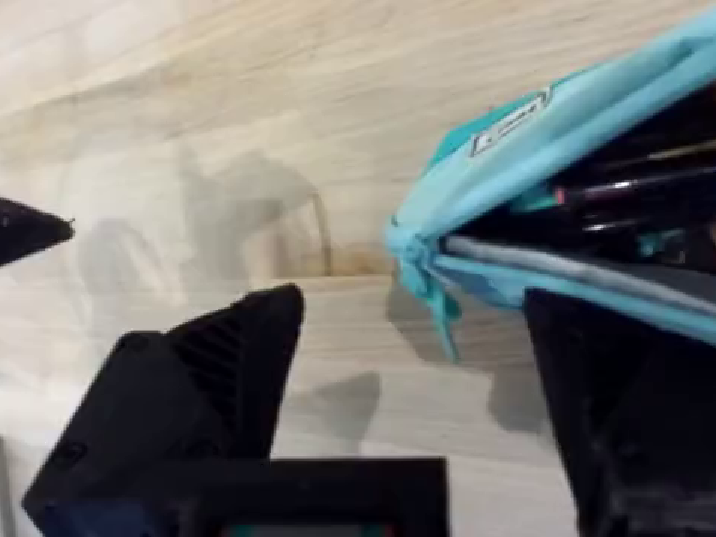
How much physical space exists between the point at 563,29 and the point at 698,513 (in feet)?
0.631

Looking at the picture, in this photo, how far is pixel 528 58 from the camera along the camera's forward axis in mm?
228

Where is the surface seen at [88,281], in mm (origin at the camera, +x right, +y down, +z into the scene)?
(-200, 9, 429)

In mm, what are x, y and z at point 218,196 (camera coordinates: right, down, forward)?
(-85, -45, 343)

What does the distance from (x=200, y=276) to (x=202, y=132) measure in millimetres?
91

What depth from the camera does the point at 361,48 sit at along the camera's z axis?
0.274 m

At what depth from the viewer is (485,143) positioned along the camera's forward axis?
0.684ft

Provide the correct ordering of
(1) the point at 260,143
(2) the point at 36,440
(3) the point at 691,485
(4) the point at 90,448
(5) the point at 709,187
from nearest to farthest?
1. (3) the point at 691,485
2. (4) the point at 90,448
3. (5) the point at 709,187
4. (1) the point at 260,143
5. (2) the point at 36,440

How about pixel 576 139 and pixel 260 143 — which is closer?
pixel 576 139

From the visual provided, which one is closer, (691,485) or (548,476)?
(691,485)

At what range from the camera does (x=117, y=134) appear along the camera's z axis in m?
0.391

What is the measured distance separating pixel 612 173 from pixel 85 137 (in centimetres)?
37.1

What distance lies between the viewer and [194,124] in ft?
1.141

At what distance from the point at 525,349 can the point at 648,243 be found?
77 millimetres

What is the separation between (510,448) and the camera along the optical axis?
254 mm

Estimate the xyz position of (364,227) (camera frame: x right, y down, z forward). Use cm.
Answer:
(0.4, -2.2, 28.6)

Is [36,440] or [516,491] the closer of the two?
[516,491]

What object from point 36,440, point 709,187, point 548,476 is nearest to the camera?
point 709,187

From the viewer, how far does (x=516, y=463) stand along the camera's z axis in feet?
0.832

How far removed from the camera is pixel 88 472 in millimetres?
113

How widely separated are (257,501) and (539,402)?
0.581 ft

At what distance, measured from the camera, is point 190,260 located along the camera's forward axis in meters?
0.364

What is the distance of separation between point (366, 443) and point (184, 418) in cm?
19.3
